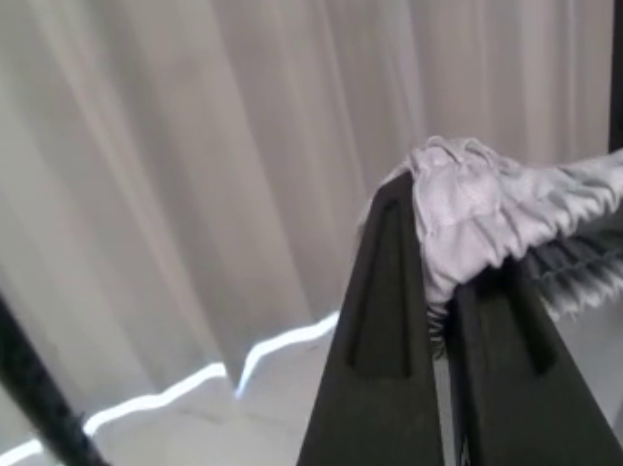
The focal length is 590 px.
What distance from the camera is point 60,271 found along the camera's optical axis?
120.8cm

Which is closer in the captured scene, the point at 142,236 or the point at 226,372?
the point at 142,236

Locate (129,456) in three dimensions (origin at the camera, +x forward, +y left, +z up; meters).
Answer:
(1.324, 0.380, -0.475)

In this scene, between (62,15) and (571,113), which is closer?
(62,15)

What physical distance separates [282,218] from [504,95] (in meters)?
0.601

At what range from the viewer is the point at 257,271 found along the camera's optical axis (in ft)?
4.438

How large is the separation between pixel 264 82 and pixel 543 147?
2.519 ft

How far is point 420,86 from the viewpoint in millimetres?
1254

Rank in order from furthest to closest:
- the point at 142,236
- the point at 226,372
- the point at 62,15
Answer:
the point at 226,372 > the point at 142,236 > the point at 62,15

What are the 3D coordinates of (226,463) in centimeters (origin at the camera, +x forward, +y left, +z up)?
(125.7, 16.9, -47.2)

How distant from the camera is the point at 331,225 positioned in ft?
4.481

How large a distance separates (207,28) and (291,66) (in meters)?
0.175

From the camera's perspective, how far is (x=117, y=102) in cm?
108.8

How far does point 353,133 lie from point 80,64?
1.746ft

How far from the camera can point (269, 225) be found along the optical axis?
51.53 inches

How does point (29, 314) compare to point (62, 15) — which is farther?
point (29, 314)

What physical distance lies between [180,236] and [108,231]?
13.6cm

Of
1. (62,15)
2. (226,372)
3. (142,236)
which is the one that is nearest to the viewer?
(62,15)

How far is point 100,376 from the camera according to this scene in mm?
1344

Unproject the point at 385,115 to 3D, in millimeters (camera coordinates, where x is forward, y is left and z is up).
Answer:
(1274, -167, 258)

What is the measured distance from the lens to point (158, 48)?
1082 millimetres

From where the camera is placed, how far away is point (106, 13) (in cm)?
102.2

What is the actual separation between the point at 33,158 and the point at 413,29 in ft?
2.504
